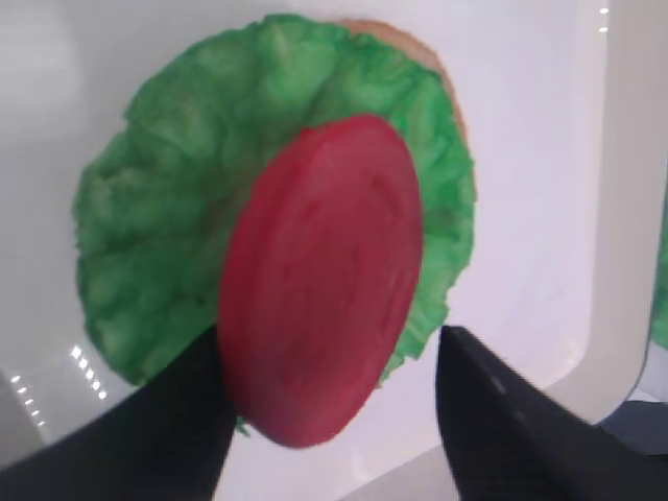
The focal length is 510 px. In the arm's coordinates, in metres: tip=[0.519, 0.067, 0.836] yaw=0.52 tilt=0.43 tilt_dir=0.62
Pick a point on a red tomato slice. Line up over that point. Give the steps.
Red tomato slice: at (325, 277)
Spot straight below the gripper: (339, 345)
Error right in the image: about -0.004 m
Error up in the image: about 0.019 m
Image right, in the arm's axes = (cos(yaw), sin(yaw)) = (cos(0.52), sin(0.52)) = (0.868, 0.497)
Image up, in the arm's axes = (-sin(yaw), cos(yaw)) = (-0.497, 0.868)
Move = error right * image right + error up * image up = -0.004 * (0.868, 0.497) + 0.019 * (-0.497, 0.868) = (-0.013, 0.015) m
Goal = tip + move = (0.519, 0.067) + (-0.013, 0.015) = (0.506, 0.082) m
Length of the move = sqrt((-0.013)^2 + 0.015^2) = 0.01985 m
Lined up to begin with (within 0.02 m)? 0.01985 < 0.02, so yes
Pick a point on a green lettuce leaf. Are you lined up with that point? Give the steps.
Green lettuce leaf: at (167, 209)
Spot straight below the gripper: (339, 345)
Error right in the image: about -0.031 m
Error up in the image: about 0.030 m
Image right, in the arm's axes = (cos(yaw), sin(yaw)) = (cos(0.52), sin(0.52)) = (0.868, 0.497)
Image up, in the arm's axes = (-sin(yaw), cos(yaw)) = (-0.497, 0.868)
Move = error right * image right + error up * image up = -0.031 * (0.868, 0.497) + 0.030 * (-0.497, 0.868) = (-0.042, 0.011) m
Goal = tip + move = (0.519, 0.067) + (-0.042, 0.011) = (0.477, 0.078) m
Length of the move = sqrt((-0.042)^2 + 0.011^2) = 0.043 m
Lined up (within 0.02 m)? 0.043 >= 0.02, so no
